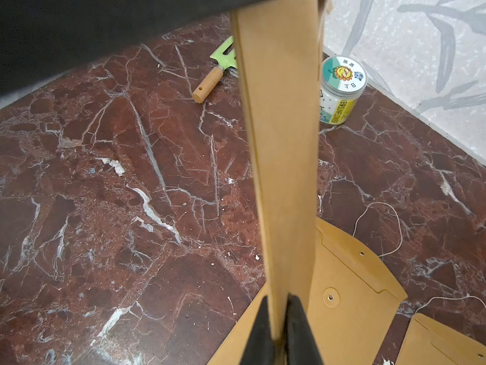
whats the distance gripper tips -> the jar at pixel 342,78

37.6 centimetres.

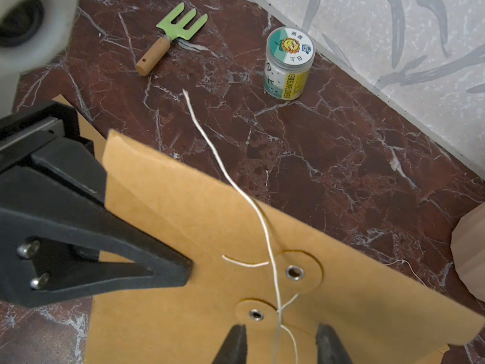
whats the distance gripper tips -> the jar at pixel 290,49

43.9 centimetres.

